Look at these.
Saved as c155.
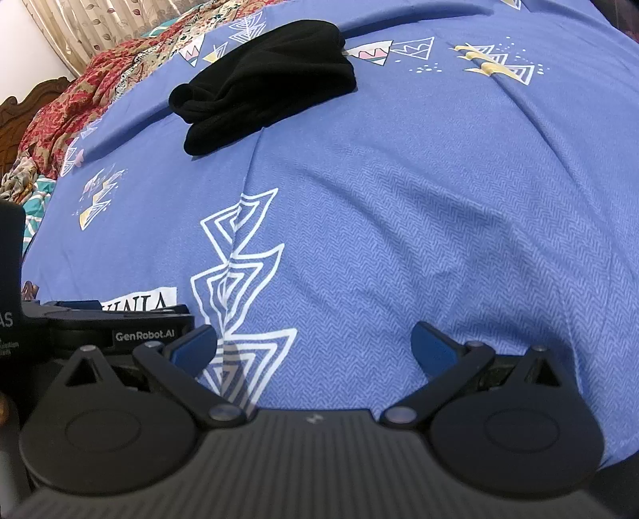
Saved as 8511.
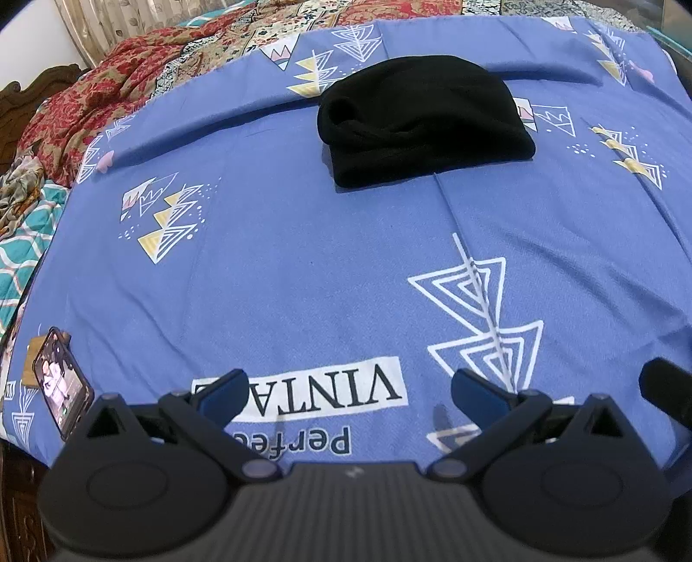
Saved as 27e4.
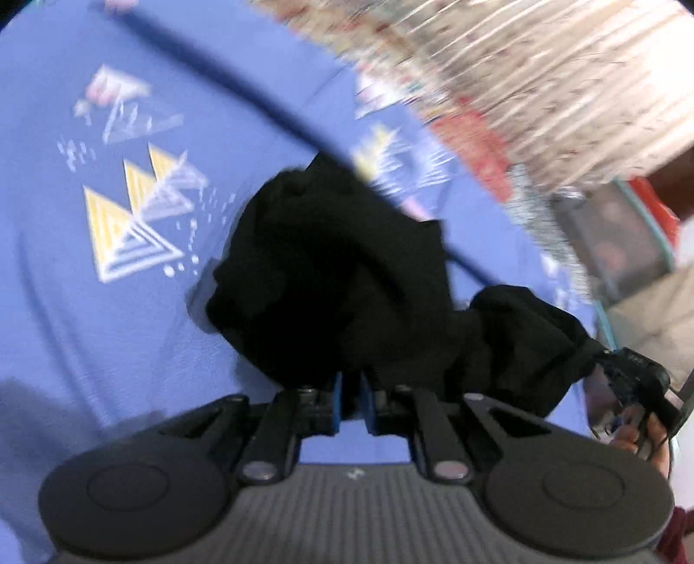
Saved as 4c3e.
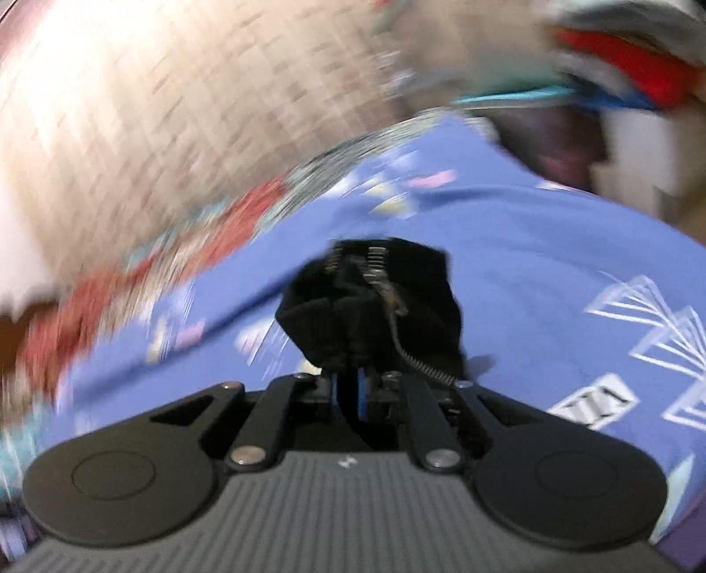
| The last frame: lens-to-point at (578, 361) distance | 22.0 cm |
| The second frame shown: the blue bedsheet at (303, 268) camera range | 26.8 cm |
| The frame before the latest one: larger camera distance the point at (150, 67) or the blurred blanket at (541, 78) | the blurred blanket at (541, 78) |
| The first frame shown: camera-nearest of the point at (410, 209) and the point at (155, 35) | the point at (410, 209) |
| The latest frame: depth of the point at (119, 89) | 105.8 cm |
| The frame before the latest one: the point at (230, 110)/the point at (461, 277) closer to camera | the point at (230, 110) |
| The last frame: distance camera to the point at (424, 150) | 66.8 cm |
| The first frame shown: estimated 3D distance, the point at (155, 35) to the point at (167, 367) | 139.0 cm |
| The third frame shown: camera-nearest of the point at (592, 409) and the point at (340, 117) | the point at (340, 117) |
